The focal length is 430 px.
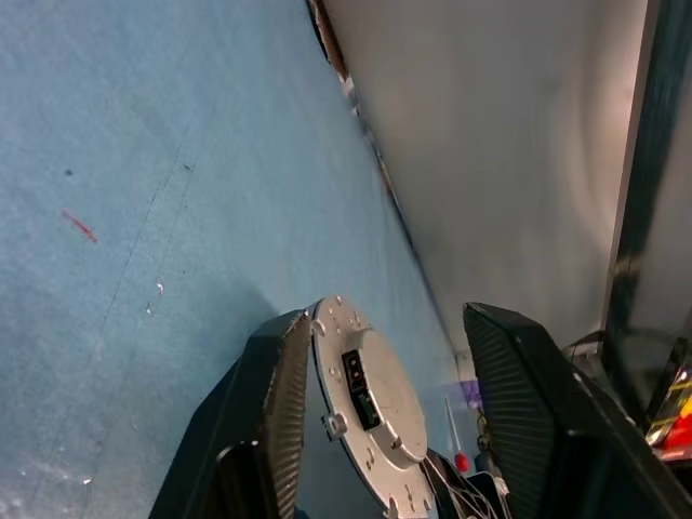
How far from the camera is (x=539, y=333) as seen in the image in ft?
0.264

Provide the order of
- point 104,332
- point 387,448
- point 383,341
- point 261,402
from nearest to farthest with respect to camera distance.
point 261,402 < point 104,332 < point 387,448 < point 383,341

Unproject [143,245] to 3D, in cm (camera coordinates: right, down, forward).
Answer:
(-6.2, -0.5, 12.9)

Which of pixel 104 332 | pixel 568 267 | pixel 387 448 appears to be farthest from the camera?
pixel 568 267

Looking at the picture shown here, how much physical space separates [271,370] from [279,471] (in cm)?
1.7

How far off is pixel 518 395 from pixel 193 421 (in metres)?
0.056

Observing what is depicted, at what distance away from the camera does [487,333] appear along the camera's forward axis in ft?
0.304

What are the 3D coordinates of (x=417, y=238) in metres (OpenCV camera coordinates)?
(0.133, -0.045, 0.799)

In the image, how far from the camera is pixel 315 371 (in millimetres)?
140

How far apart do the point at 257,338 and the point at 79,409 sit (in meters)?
0.043

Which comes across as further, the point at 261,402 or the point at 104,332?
the point at 104,332

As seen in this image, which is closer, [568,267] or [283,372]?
[283,372]

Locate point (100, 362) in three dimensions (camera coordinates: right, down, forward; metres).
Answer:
(-0.059, 0.024, 0.101)

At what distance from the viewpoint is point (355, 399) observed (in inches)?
5.79

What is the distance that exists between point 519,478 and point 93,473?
0.088 metres

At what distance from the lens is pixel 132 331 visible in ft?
0.370

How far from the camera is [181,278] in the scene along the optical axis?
0.140 m

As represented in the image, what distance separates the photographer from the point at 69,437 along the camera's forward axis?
0.090 meters

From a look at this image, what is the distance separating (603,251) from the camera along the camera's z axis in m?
0.811

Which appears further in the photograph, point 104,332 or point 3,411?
point 104,332

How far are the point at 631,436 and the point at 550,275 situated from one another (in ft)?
2.818

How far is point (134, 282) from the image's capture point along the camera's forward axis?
0.120 meters

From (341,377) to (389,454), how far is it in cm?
3.2
